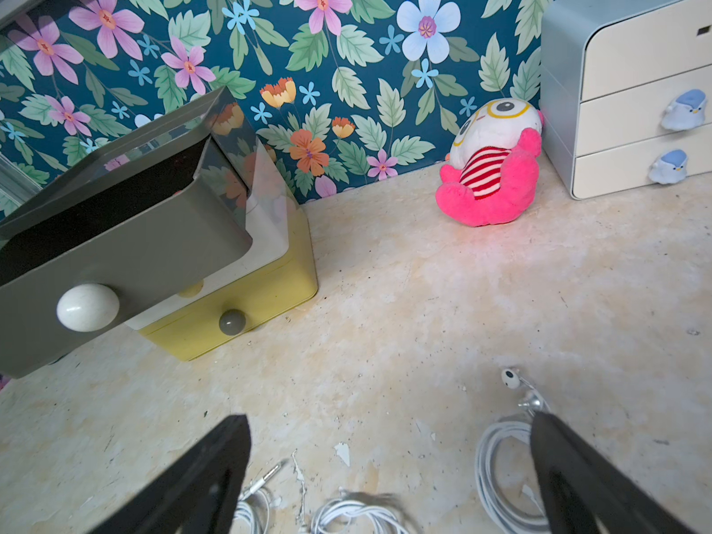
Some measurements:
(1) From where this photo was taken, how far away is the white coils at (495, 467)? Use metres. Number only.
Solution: 0.208
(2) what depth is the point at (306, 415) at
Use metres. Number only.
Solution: 0.295
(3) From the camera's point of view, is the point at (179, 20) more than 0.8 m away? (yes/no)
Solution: No
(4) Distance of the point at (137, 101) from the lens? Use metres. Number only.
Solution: 0.537
